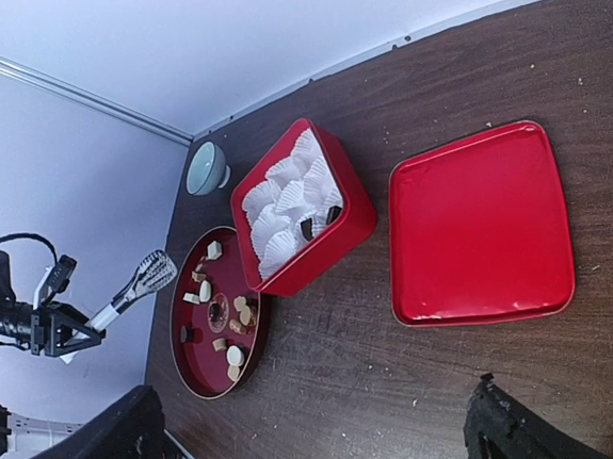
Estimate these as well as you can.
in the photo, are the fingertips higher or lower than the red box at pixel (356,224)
lower
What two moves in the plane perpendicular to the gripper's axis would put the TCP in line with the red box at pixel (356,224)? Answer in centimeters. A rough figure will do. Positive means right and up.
+5, -8
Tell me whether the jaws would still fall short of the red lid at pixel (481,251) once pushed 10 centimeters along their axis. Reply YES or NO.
YES
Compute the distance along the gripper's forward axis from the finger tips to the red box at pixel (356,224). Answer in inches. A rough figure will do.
12
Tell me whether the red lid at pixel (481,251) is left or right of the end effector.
right
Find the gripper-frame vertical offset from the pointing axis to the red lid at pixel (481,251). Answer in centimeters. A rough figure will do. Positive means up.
-7
